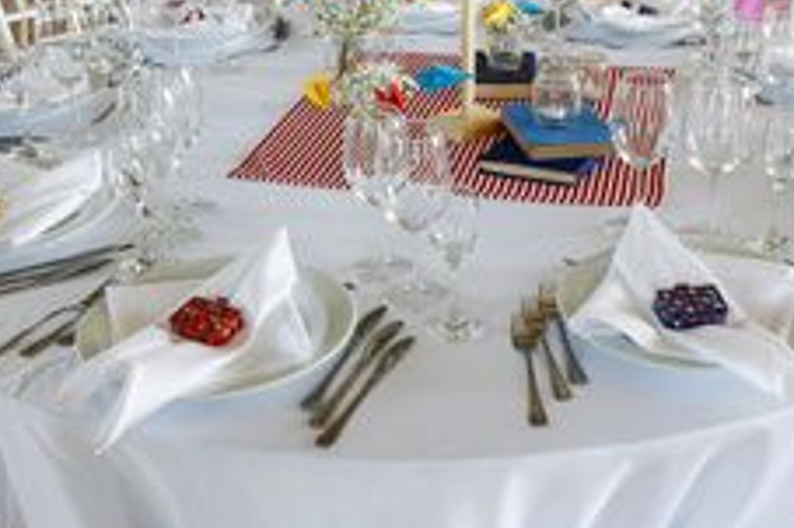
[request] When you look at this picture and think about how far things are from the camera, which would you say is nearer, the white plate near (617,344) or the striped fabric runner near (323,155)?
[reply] The white plate
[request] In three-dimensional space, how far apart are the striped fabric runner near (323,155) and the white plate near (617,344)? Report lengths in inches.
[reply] 28.2 inches
